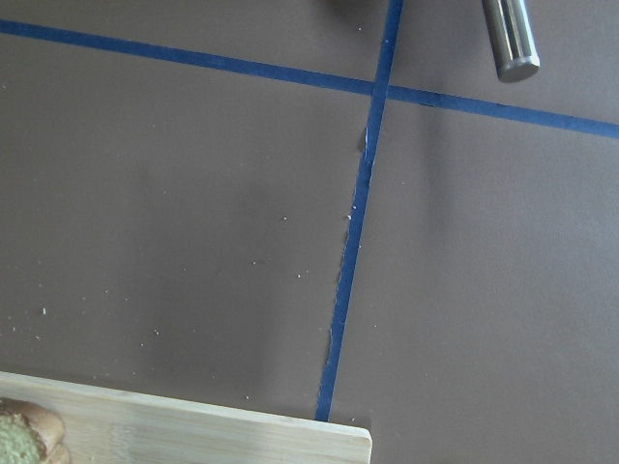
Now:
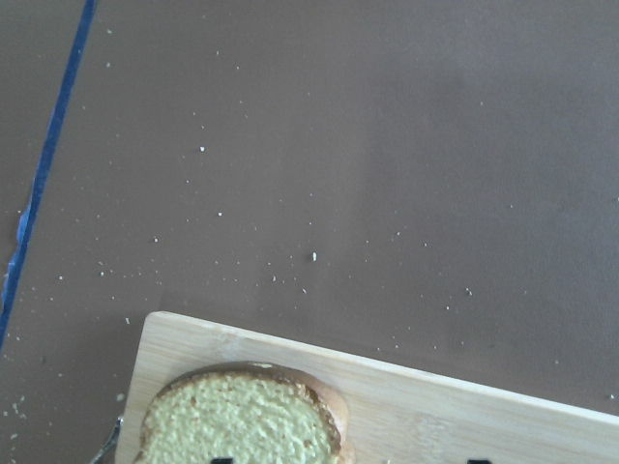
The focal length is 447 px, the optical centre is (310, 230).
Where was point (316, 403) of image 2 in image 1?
[28, 427]
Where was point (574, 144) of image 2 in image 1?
[226, 224]
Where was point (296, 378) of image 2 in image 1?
[14, 410]
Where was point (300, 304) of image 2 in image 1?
[35, 348]
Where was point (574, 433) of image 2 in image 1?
[214, 426]
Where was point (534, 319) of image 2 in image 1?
[199, 349]
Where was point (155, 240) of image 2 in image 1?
out of view
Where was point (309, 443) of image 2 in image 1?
[24, 454]
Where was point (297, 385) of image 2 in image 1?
[14, 415]
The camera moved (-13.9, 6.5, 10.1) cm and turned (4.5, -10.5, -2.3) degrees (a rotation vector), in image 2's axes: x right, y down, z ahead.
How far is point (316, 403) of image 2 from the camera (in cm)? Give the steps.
In image 1: (28, 427)
Lens distortion: small
Corrected for the turn = (28, 427) rotated by (-4.5, 10.5, 2.3) degrees = (117, 440)
Shift in x = 117 - 316 = -199 px
Pixels from centre = 117 - 310 = -193 px
Depth = (focal length · move right - pixels from centre · move ahead) / shift = (447 · (-13.9) - (-193) · 10.1) / (-199) = (-6213.3 - (-1949.3)) / (-199) = -4264 / (-199) = 21.4 cm
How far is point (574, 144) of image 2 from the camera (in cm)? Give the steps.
In image 1: (226, 224)
Lens distortion: small
Corrected for the turn = (226, 224) rotated by (-4.5, 10.5, 2.3) degrees = (308, 257)
Shift in x = 308 - 574 = -266 px
Pixels from centre = 308 - 310 = -2 px
Depth = (focal length · move right - pixels from centre · move ahead) / shift = (447 · (-13.9) - (-2) · 10.1) / (-266) = (-6213.3 - (-20.2)) / (-266) = -6193.1 / (-266) = 23.3 cm
